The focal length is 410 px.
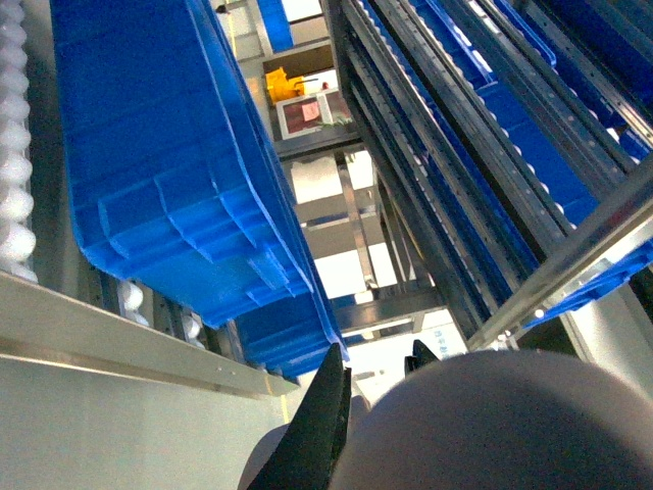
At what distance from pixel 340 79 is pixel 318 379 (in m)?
1.325

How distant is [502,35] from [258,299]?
1.571 feet

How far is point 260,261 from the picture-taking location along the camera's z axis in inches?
18.00

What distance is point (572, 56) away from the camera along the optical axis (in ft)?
3.606

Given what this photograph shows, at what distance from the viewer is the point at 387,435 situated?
0.065m

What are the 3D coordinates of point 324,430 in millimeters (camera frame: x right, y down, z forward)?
(-2, 35, 80)

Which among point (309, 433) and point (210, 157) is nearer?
point (309, 433)

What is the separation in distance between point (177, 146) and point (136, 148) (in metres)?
0.042

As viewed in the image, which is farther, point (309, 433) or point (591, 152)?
point (591, 152)

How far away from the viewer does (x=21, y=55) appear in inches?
15.63

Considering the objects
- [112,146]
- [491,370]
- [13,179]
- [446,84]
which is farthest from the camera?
[446,84]

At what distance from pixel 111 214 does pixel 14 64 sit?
7.02 inches

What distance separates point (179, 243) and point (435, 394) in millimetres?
367

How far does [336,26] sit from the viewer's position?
1.127 m

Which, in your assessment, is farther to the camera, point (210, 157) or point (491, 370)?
point (210, 157)

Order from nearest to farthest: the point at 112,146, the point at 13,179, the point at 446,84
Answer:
the point at 13,179
the point at 112,146
the point at 446,84

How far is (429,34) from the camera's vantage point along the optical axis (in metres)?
0.748

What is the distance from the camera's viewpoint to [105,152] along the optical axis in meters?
0.390

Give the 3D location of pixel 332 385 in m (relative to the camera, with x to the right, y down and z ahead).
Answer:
(-0.001, 0.028, 0.089)

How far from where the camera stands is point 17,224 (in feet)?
1.018

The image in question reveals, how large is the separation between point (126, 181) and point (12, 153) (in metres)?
0.084

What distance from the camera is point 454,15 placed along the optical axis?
23.39 inches

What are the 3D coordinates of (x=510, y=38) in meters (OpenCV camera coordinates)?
(0.229, -0.284, 0.532)
